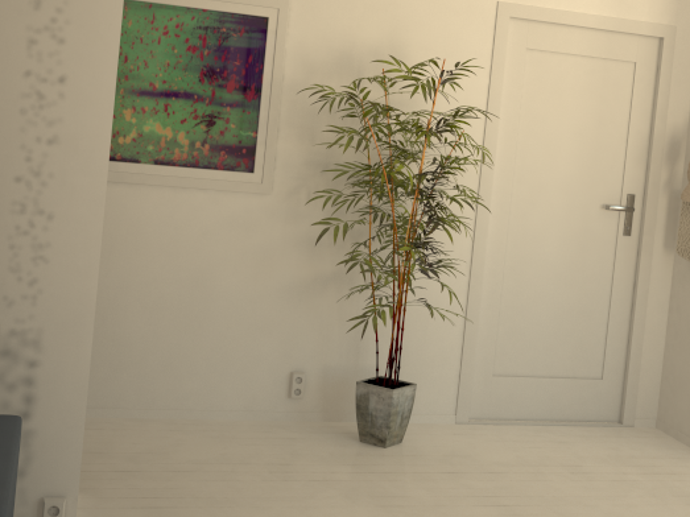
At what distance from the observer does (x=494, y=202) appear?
5.60 metres

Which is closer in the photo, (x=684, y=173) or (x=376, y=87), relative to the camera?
(x=376, y=87)

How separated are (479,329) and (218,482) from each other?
5.47 feet

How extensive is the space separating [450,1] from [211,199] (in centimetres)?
143

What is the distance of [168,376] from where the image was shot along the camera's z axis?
535cm

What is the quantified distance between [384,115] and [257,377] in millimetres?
1331

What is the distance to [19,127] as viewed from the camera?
3.38 meters

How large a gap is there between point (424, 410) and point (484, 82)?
159 centimetres

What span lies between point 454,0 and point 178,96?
135 centimetres

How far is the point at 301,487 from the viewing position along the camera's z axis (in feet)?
14.9

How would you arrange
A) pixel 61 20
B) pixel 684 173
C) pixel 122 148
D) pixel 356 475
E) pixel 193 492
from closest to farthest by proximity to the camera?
pixel 61 20
pixel 193 492
pixel 356 475
pixel 122 148
pixel 684 173

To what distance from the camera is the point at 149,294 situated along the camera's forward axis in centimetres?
528

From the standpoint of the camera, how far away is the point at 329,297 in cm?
546

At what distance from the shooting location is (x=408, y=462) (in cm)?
498

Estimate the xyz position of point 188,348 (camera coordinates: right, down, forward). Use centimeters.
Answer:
(-69, 40, 535)

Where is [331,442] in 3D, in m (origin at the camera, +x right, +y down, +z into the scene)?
(-0.05, 0.80, 5.19)

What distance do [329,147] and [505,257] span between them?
42.6 inches

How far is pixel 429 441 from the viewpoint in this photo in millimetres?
5330

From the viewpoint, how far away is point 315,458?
194 inches

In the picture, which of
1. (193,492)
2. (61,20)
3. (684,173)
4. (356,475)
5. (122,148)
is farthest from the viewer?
(684,173)

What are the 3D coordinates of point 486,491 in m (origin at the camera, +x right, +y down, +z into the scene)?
(0.56, 0.92, 4.66)

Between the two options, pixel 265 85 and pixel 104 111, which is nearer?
pixel 104 111
